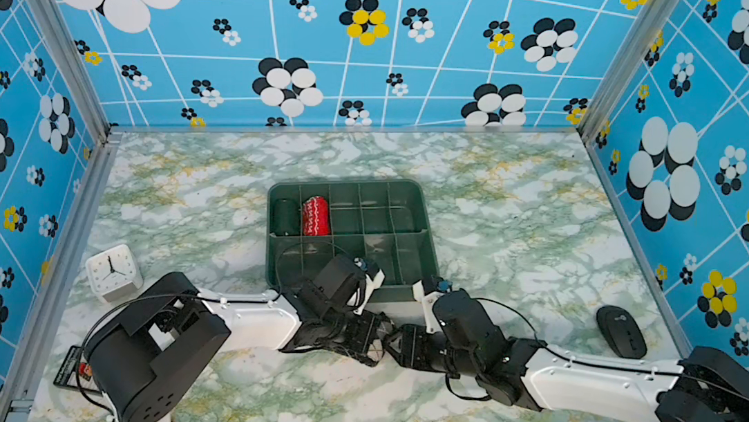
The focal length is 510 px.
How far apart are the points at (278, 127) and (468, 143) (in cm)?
45.8
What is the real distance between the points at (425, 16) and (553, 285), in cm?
58.5
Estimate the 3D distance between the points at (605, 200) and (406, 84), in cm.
49.8
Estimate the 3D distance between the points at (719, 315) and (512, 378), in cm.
50.8
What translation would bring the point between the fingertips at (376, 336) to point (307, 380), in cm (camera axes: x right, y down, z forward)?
-12.1, 6.3, -3.7
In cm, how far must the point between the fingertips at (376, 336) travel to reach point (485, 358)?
24.8
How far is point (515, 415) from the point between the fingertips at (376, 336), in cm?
25.1
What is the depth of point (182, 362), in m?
0.473
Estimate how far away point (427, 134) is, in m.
1.217
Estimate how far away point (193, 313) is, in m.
0.526
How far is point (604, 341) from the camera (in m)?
0.894
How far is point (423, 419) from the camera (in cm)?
82.1
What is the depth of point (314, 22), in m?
1.050
